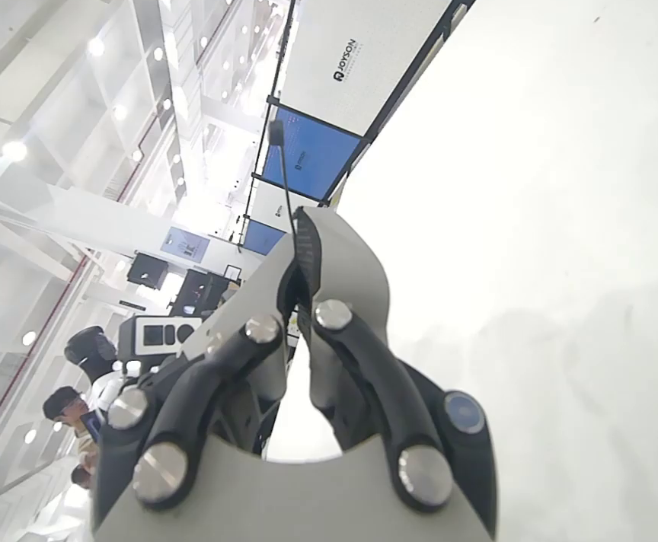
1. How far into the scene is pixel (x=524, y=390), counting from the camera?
Pixel (x=524, y=390) sits about 17.6 centimetres away.
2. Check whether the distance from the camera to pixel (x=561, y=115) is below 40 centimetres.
Yes
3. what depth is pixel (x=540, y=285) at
18.6 centimetres.
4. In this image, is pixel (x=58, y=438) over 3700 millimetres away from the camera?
Yes
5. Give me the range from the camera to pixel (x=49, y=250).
The camera is 656.7 centimetres from pixel (x=49, y=250).
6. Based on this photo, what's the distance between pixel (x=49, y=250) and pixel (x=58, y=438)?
About 407.0 centimetres.
